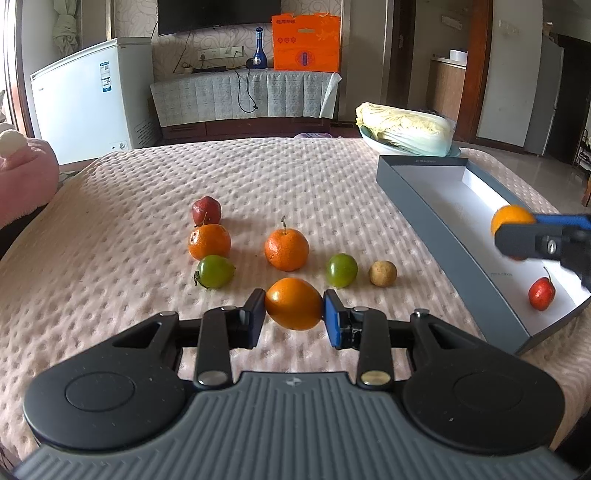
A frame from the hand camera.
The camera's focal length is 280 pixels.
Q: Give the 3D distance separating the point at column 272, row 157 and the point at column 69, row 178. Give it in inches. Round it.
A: ~17 in
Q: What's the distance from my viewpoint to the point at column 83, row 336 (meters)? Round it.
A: ~0.17 m
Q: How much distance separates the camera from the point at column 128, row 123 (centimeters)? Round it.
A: ~141 cm
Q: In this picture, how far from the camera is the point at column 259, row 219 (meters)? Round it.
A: ~0.31 m
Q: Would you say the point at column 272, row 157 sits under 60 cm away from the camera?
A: Yes
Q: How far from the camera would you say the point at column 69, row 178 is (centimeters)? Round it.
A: ~43 cm
